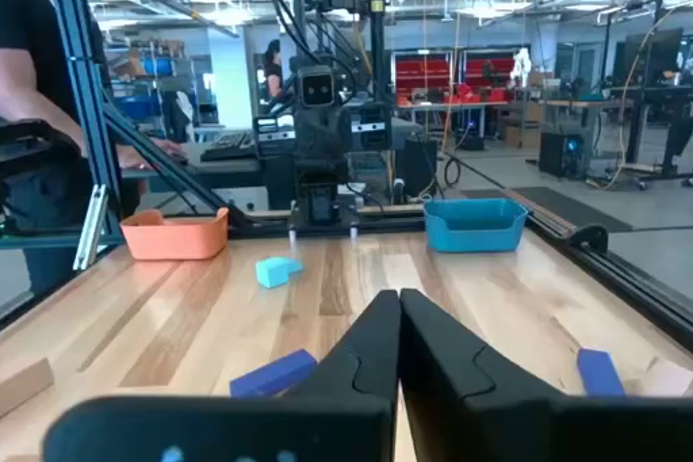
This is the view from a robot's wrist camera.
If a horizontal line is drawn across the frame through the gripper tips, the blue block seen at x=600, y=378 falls below it.
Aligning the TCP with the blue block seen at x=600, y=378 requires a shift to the right.
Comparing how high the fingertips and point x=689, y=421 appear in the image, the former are higher.
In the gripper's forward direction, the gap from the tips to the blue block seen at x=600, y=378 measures 8 in.
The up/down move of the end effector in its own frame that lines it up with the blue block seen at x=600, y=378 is 7 in down.
